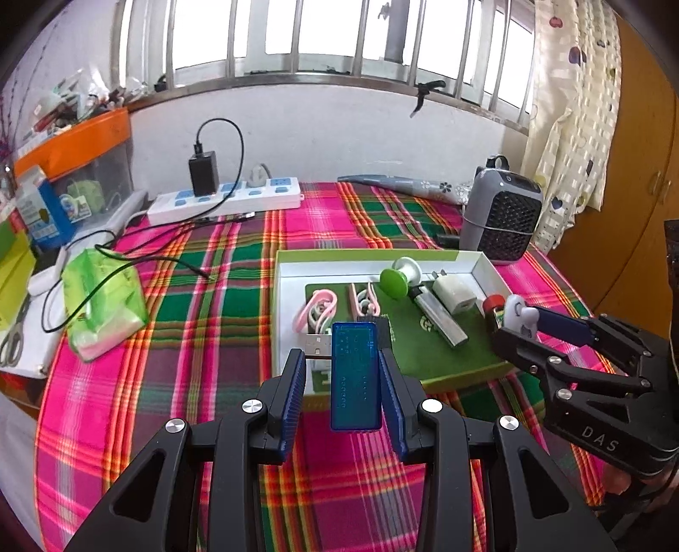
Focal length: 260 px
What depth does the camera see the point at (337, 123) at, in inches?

The point at (337, 123) sits about 19.7 in away.

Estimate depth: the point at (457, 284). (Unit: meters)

Looks like 0.253 m.

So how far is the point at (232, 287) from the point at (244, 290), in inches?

Just about 0.5 in.

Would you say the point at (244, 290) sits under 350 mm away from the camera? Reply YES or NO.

YES

